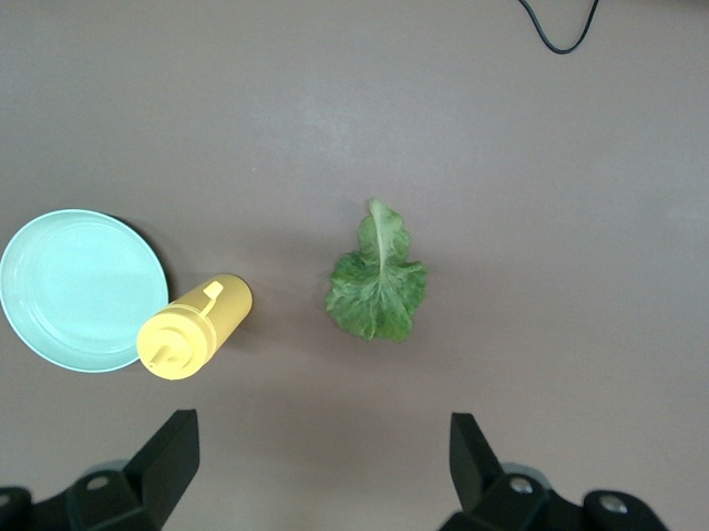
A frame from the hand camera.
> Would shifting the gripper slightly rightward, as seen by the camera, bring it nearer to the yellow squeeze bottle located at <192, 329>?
no
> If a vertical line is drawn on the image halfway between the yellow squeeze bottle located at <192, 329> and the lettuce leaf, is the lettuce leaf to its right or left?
right
